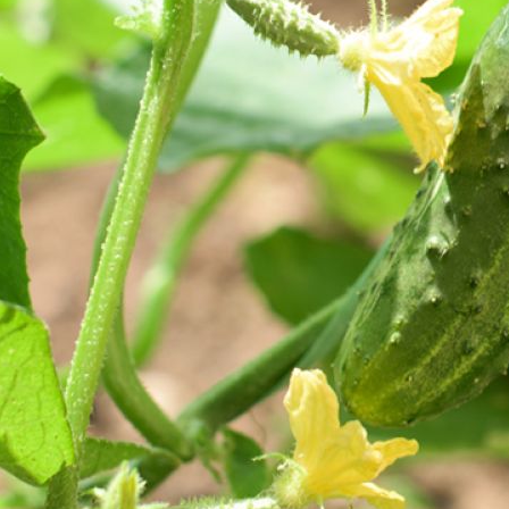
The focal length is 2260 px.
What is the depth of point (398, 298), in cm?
45.7
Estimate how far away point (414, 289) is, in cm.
45.5
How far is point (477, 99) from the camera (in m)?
0.456
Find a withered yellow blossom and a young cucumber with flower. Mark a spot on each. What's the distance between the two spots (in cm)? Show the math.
Withered yellow blossom: pixel (411, 65), depth ~ 45.0 cm
Young cucumber with flower: pixel (472, 188), depth ~ 45.2 cm
Offset in the image plane ~ 2.7 cm
Depth offset = 45.2 - 45.0 = 0.2 cm
Total distance = sqrt(offset in the image plane**2 + depth offset**2) = sqrt(2.7**2 + 0.2**2) = 2.7 cm
